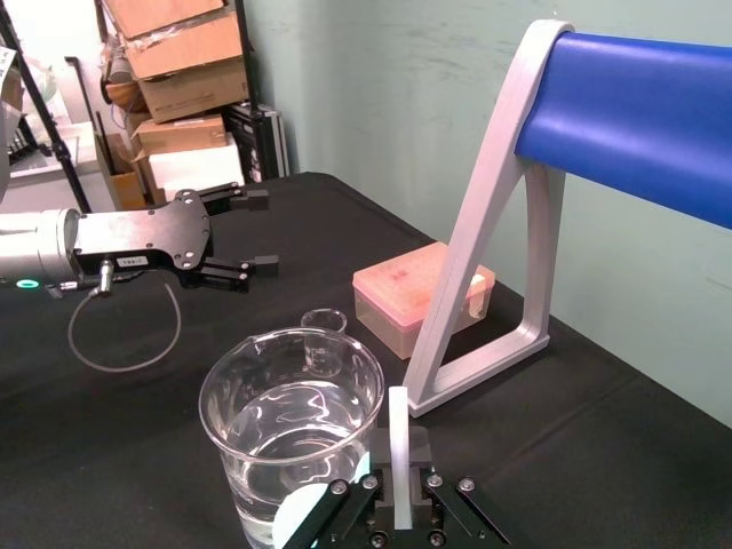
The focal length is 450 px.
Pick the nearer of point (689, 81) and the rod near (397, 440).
the rod near (397, 440)
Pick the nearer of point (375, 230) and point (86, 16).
point (375, 230)
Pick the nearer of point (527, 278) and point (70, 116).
point (527, 278)
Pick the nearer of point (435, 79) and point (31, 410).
point (31, 410)
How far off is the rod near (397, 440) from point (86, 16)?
260.2 cm
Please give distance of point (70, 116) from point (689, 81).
263.7 cm
